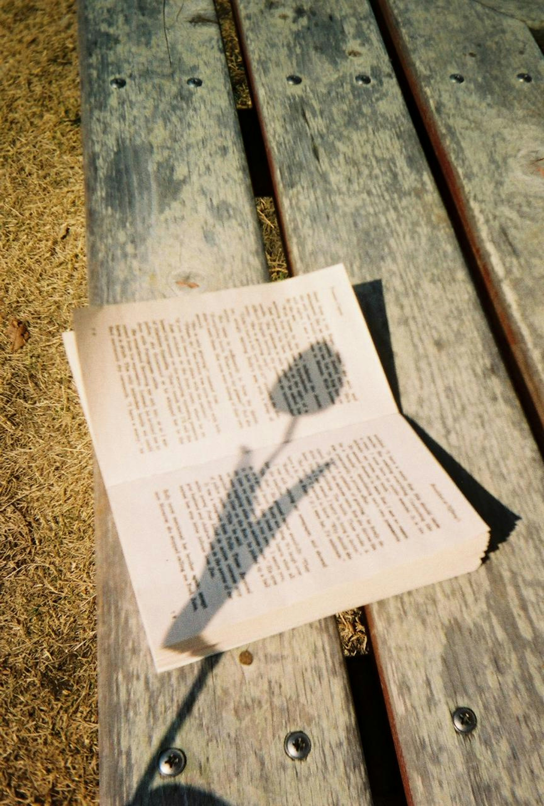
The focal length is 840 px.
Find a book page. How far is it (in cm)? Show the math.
Pixel: (283, 526)
Edges: (128, 565), (454, 484)
Span in pixels = sqrt((454 - 128)**2 + (565 - 484)**2) = 336 px
Real span ~ 17.3 cm
Distance = focal length * real span / span in pixels = 840 * 17.3 / 336 = 43.2 cm
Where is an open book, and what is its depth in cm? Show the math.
Pixel: (261, 462)
Edges: (90, 307), (393, 594)
Span in pixels = sqrt((393 - 90)**2 + (594 - 307)**2) = 417 px
Real span ~ 22.7 cm
Distance = focal length * real span / span in pixels = 840 * 22.7 / 417 = 45.7 cm
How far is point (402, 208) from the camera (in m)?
0.573
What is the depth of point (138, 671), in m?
0.418
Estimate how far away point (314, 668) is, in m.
0.420
